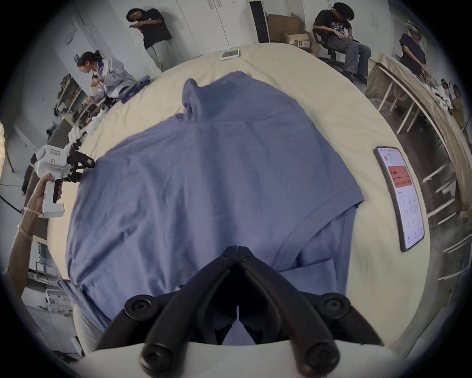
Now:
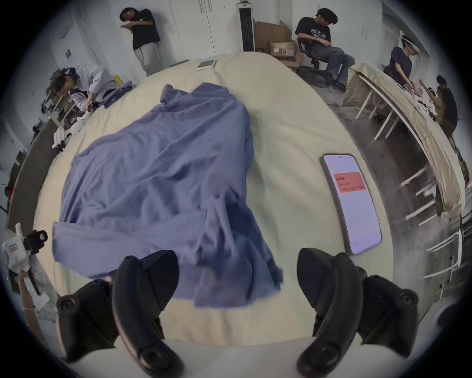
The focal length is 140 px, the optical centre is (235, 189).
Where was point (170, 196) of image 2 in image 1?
[222, 191]
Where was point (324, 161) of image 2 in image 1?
[378, 154]
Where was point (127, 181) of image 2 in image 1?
[158, 174]
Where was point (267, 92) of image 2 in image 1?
[307, 81]
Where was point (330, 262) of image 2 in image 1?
on the gripper
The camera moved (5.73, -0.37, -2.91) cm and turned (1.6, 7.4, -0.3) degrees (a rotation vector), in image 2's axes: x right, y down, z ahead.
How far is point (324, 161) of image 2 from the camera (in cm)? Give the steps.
Same point in image 1: (378, 154)
Lens distortion: too large to triangulate
Depth ≈ 18.8 cm
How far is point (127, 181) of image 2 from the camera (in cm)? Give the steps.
Same point in image 1: (158, 174)
Lens distortion: too large to triangulate
Depth ≈ 21.1 cm
